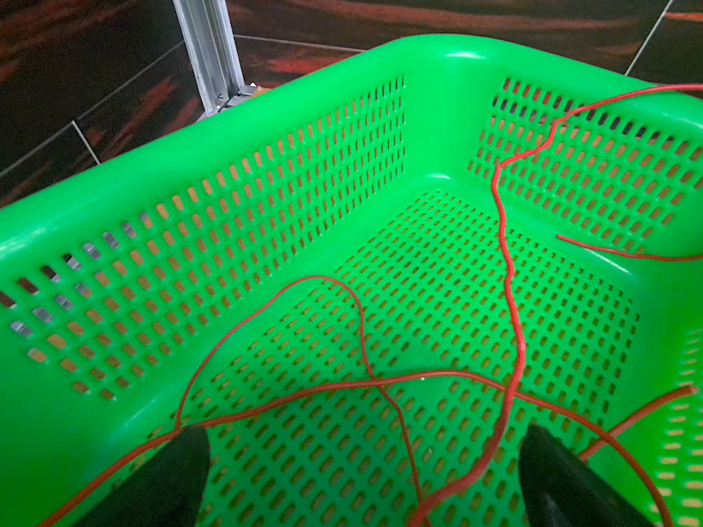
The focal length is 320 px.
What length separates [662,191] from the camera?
209 millimetres

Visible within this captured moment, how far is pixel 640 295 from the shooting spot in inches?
8.90

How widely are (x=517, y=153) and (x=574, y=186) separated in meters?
0.048

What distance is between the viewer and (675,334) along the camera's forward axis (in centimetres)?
19.9

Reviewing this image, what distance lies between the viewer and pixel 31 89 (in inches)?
9.84

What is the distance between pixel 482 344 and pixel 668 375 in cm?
10.4

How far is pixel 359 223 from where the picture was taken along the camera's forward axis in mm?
265

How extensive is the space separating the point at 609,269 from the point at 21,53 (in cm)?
46.0

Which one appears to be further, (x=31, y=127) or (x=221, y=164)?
(x=31, y=127)

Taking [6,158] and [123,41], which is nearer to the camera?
[6,158]

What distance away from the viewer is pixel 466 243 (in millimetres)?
258

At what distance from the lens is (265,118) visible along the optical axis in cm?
18.4

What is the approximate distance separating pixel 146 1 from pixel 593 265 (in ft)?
1.531

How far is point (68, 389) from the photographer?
160mm

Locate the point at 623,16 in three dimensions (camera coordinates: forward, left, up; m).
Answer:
(0.278, -0.240, 0.205)

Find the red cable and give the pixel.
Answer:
(509, 280)

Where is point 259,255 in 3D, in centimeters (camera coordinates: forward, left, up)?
(21.8, 6.1, 0.5)

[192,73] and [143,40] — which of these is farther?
[192,73]
